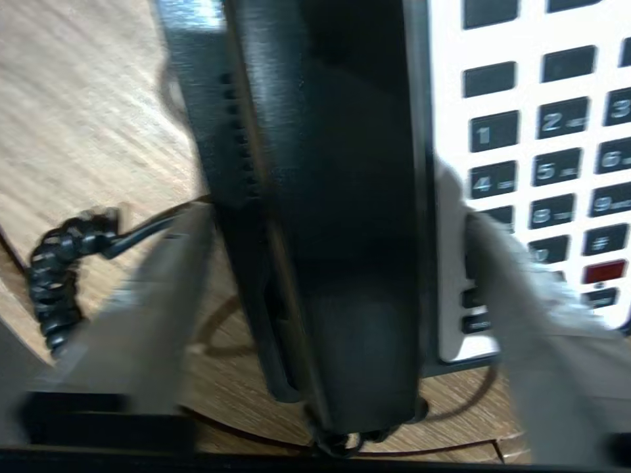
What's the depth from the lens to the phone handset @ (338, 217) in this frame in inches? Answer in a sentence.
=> Looking through the camera, the phone handset @ (338, 217) is about 4.4 in away.
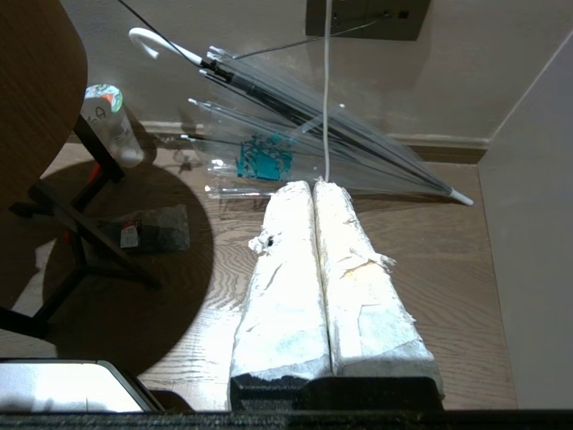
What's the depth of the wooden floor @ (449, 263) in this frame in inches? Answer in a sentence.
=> Looking through the camera, the wooden floor @ (449, 263) is about 30.1 in away.
